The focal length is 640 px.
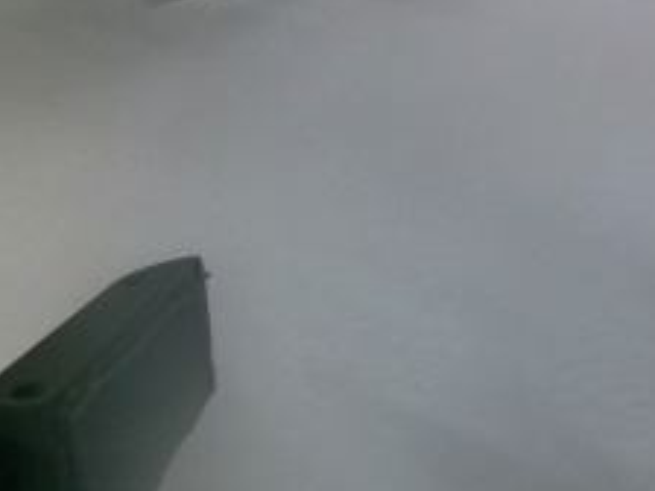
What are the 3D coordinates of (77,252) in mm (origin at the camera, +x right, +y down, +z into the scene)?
(-68, 2, 189)

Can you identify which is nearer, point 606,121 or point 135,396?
point 135,396

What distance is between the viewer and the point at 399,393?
0.14 metres

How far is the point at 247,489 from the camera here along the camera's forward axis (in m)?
0.14

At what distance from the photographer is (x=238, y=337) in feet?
0.53

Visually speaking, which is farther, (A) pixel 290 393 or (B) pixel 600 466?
(A) pixel 290 393

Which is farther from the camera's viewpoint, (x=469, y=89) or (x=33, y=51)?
(x=33, y=51)

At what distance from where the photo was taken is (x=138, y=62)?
24.7 centimetres

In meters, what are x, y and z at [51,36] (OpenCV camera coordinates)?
(-0.107, -0.083, 0.269)

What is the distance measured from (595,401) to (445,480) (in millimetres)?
37

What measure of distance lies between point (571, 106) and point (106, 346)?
16.8 centimetres

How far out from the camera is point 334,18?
248 millimetres

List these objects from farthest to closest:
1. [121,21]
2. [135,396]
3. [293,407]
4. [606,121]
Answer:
[121,21]
[606,121]
[293,407]
[135,396]

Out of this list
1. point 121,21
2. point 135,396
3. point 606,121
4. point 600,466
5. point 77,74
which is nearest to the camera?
point 135,396

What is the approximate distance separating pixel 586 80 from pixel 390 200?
0.08 metres

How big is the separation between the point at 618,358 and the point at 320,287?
0.07m

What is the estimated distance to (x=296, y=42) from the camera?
241 mm

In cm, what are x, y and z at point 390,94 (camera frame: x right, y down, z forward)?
(2.2, -5.0, 21.2)

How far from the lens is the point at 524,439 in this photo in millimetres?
131

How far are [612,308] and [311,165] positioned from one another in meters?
0.10

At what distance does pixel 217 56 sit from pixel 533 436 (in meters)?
0.18

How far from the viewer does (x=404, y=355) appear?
0.490 feet

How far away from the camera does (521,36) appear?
0.731 ft
